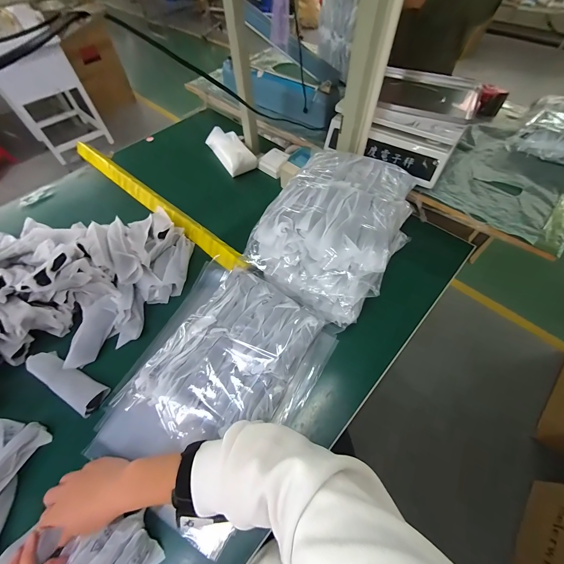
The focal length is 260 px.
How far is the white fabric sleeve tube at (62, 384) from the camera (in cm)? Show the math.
Endpoints: (31, 355), (100, 405)
Real span ≈ 15.1 cm
Apparent span = √((100 − 31)² + (405 − 355)²) = 85 px
Depth = focal length × real span ÷ apparent span = 260 × 15.1 ÷ 85 = 46.2 cm
